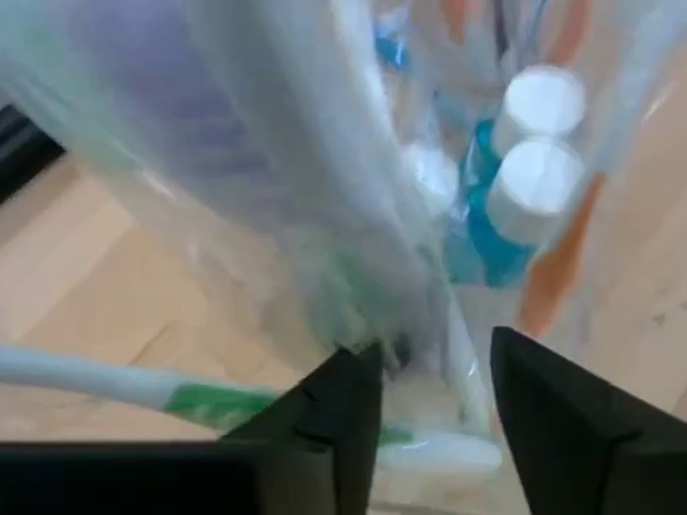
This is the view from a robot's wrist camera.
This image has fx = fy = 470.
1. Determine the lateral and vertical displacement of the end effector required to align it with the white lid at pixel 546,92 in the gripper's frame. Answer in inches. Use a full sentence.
Aligning the claw with the white lid at pixel 546,92 in the gripper's own frame takes 1.2in right and 2.2in up.
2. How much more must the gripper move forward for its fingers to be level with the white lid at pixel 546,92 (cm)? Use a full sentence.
The forward offset of the white lid at pixel 546,92 from the gripper's fingertips along the tool axis is 3.7cm.
